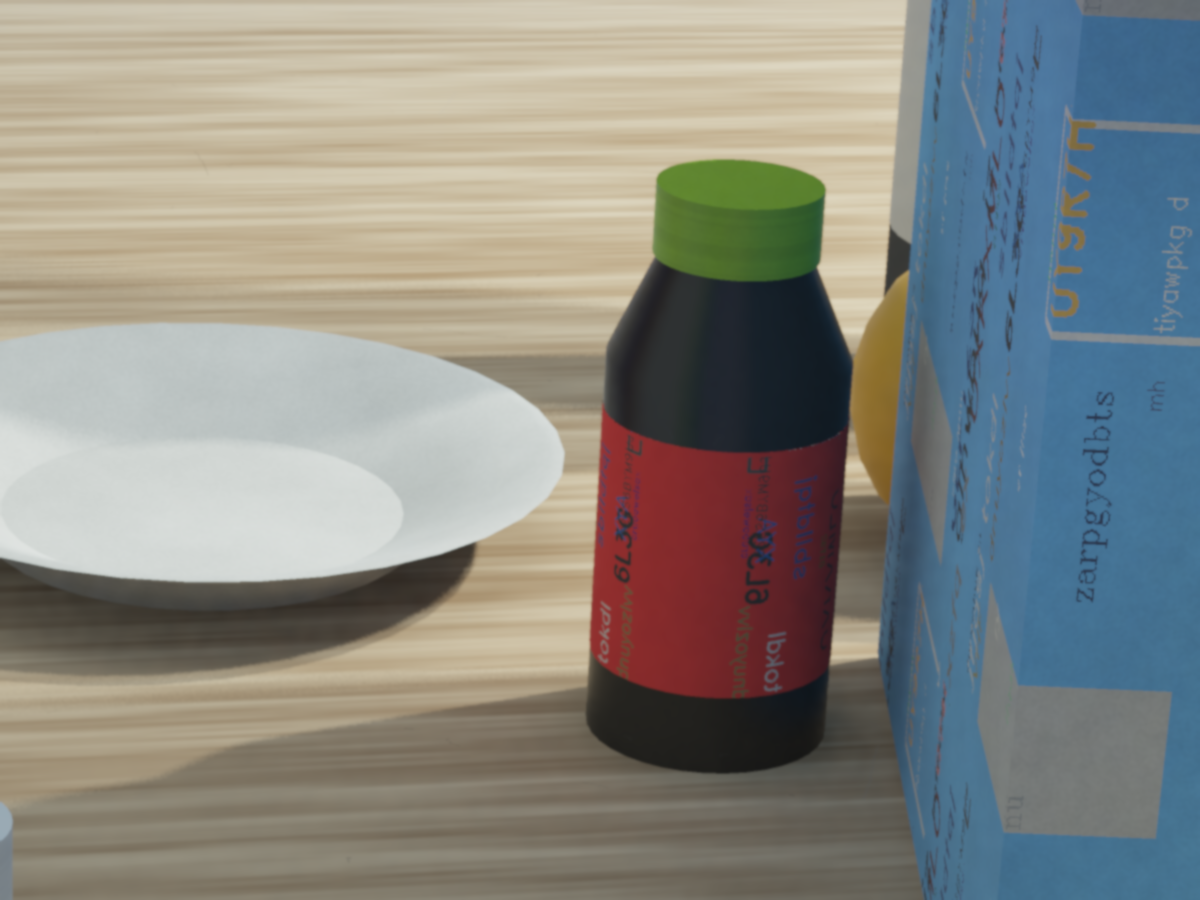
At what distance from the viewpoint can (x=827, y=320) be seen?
0.72 m

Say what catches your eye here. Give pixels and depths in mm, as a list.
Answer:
- bottle (721, 480): 715 mm

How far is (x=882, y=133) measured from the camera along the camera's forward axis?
112.7 cm

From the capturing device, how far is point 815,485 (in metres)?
0.72

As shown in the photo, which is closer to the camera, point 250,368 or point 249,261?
point 250,368

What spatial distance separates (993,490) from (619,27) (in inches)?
24.13

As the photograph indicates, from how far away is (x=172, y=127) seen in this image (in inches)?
43.19

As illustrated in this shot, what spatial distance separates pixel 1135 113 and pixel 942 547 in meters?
0.15

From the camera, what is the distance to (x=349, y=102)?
112.8 centimetres

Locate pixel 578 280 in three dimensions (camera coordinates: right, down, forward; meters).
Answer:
(-0.005, -0.041, 0.993)

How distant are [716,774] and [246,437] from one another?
0.579ft

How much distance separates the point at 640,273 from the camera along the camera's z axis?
100.1 centimetres

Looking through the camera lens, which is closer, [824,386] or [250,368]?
[824,386]

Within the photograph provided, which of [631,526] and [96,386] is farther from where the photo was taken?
[96,386]

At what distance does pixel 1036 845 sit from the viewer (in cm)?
59.4

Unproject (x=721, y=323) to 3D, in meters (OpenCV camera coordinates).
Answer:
(0.021, -0.022, 0.710)

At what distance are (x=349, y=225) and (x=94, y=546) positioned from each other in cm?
23.1

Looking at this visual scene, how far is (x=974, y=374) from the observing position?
25.70 inches
